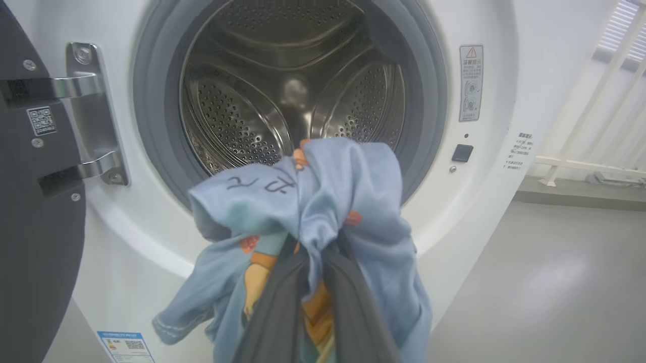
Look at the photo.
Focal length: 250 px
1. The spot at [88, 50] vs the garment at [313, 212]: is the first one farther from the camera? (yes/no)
yes
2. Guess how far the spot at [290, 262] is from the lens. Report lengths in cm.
The spot at [290, 262] sits about 7.6 cm away.
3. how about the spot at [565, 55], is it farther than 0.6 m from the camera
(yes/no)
no
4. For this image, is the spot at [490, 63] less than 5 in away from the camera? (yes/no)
no
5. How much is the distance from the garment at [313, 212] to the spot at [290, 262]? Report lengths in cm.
I'd say 1.7 cm.
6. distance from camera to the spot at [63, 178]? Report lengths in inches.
8.3 in or so.
